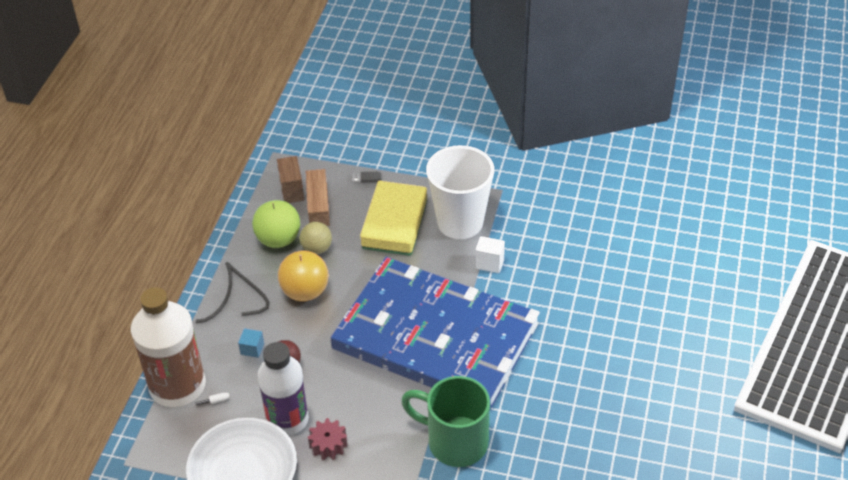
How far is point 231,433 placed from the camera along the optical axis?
1513 mm

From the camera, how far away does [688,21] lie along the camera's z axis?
2.044 meters

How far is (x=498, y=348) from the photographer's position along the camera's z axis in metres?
1.581

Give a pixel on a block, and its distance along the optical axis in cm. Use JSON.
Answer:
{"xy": [251, 343], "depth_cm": 159.1}

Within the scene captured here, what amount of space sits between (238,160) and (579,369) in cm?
157.5

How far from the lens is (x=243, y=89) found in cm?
315.9

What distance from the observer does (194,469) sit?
4.844 ft

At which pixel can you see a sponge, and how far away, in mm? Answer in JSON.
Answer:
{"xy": [394, 218], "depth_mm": 1725}

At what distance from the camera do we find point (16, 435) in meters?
2.484

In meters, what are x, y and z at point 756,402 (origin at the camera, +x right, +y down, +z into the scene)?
(0.396, 0.193, 1.527)

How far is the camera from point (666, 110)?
1.870m

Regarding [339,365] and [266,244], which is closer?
[339,365]

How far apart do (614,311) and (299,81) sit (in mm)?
633

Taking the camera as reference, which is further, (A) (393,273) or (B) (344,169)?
(B) (344,169)

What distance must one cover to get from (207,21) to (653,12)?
1858mm

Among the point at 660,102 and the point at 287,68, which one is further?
the point at 287,68

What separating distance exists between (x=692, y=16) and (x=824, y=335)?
2.183ft

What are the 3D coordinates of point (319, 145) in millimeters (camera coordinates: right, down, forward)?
(-152, -137, 1866)

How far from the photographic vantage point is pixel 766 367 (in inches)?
61.45
